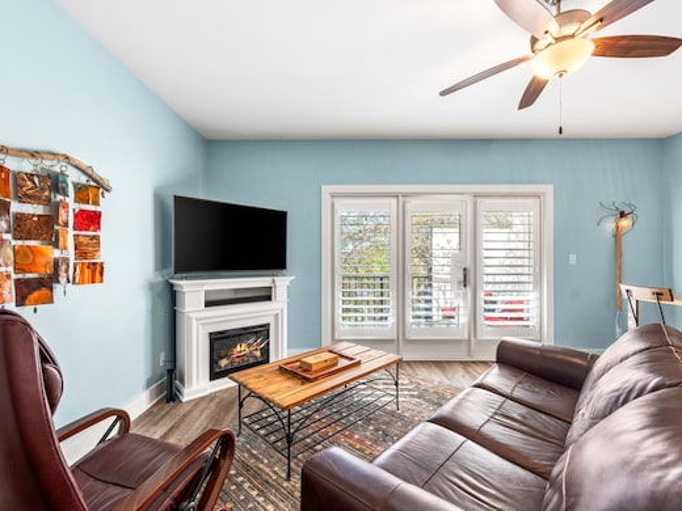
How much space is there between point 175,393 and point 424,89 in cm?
320

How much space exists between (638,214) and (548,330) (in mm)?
1657

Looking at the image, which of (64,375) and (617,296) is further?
(617,296)

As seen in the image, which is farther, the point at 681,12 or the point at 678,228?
the point at 678,228

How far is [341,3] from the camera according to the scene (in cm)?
167

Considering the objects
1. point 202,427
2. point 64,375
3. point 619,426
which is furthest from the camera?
point 202,427

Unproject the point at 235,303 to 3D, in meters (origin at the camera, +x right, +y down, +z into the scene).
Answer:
(-0.99, 0.45, 2.90)

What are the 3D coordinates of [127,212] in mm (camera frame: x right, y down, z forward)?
(-1558, -309, 2259)

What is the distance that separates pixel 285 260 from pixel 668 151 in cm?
442

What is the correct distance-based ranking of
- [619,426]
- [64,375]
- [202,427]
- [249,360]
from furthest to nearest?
[249,360] > [202,427] > [64,375] > [619,426]

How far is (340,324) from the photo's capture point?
3621 millimetres

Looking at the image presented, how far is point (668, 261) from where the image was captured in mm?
3649

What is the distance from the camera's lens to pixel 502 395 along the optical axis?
5.67ft

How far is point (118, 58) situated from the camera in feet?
6.98

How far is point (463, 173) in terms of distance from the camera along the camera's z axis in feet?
11.9

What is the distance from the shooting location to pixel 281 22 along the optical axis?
5.90ft

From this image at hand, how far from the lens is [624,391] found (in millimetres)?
1076

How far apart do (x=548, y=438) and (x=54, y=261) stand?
2.59m

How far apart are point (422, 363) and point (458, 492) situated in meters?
2.59

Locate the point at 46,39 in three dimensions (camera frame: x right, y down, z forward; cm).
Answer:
(-155, -113, 163)

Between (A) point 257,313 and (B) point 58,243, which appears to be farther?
(A) point 257,313

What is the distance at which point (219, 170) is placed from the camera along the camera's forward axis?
3.57m

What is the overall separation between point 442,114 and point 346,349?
7.58 feet
